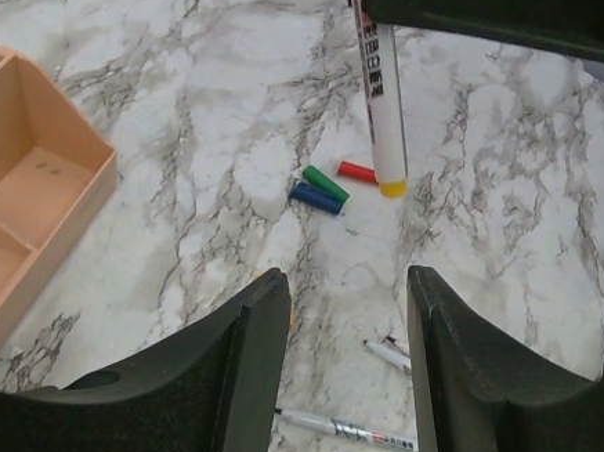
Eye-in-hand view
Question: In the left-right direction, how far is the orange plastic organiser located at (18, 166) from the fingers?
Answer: 22.7cm left

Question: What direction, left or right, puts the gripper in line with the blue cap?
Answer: left

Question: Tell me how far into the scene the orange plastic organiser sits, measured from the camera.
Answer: 35.7cm

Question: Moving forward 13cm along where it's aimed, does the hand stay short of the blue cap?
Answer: yes

